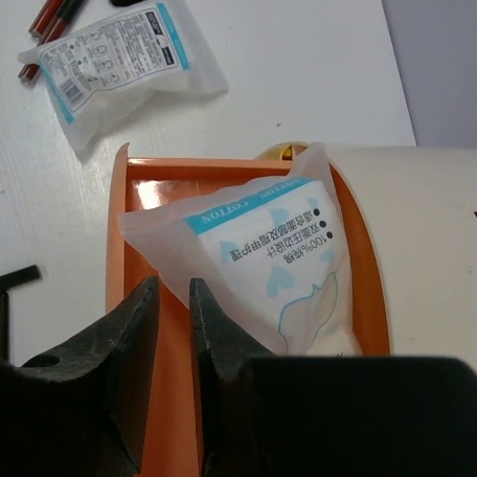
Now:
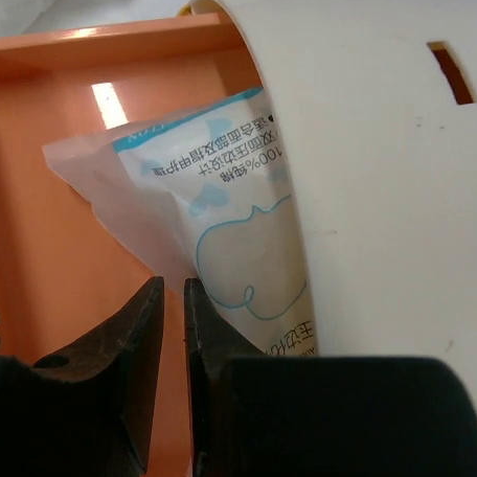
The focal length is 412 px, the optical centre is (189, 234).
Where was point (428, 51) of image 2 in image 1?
[474, 217]
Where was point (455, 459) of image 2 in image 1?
on the gripper
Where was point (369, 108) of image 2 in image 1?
[437, 254]
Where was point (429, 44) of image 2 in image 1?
[475, 212]
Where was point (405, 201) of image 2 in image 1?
[458, 321]
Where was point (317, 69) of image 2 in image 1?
[403, 223]
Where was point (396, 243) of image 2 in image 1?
[452, 350]
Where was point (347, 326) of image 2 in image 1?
hidden
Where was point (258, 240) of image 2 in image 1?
[344, 332]
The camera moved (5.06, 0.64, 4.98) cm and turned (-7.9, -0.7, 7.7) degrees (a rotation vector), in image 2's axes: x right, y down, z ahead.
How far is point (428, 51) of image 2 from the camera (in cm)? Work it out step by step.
In image 1: (474, 217)
Lens distortion: small
With the camera's turn undone = (474, 217) rotated by (7.9, 0.7, -7.7) degrees = (479, 119)
Parallax in y = 119 - 51 = 68 px
Pixels from centre = 119 - 234 = -115 px
Depth = (focal length * move down - pixels from centre * move ahead) / parallax = (412 * 0.64 - (-115) * 4.98) / 68 = (263.68 - (-572.7)) / 68 = 836.38 / 68 = 12.3 cm
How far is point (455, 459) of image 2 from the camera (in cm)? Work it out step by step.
In image 1: it moves with the camera, so can't triangulate
Estimated depth: about 2.9 cm
